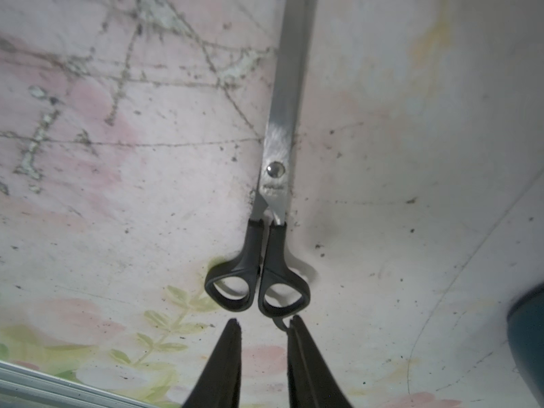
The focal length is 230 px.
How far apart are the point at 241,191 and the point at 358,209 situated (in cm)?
5.0

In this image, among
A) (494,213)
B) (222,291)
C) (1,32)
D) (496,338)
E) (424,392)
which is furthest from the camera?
(424,392)

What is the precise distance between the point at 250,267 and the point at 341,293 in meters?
0.06

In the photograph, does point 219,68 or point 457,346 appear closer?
point 219,68

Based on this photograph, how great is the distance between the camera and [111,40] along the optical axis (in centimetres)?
6.1

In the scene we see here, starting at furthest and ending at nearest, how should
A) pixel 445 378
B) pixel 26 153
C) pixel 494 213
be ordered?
1. pixel 445 378
2. pixel 494 213
3. pixel 26 153

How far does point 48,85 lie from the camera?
0.07m

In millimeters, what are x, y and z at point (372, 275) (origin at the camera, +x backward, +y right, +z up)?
(-124, 53, -35)

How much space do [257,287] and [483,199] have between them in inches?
4.24

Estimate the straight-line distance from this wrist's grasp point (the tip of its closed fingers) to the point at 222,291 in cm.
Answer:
4.2

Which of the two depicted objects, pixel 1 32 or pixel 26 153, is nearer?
pixel 1 32

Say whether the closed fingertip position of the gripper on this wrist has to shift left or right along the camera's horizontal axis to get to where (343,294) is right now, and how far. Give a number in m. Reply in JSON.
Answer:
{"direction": "right", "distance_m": 0.044}

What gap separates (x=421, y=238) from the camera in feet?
0.36

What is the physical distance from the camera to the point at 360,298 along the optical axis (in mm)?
136

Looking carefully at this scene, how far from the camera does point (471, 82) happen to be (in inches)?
2.79

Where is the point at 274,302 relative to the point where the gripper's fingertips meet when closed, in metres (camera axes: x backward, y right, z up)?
(-0.040, 0.005, -0.005)

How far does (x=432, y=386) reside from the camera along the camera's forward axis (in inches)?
8.67

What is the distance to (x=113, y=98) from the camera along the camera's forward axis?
0.07 meters

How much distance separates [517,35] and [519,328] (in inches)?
5.80

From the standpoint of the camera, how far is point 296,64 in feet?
0.22

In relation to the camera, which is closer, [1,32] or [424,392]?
[1,32]

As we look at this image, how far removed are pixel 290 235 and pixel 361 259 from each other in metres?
0.04

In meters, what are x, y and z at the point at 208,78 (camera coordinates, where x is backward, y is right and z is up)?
(-0.068, -0.019, 0.036)

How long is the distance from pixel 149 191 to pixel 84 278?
75 mm

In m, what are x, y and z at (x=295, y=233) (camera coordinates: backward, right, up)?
(-0.106, 0.010, -0.012)

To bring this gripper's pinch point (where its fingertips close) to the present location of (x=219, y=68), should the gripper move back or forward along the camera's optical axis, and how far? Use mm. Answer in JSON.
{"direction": "back", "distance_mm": 30}

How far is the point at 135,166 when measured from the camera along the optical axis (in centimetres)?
8.4
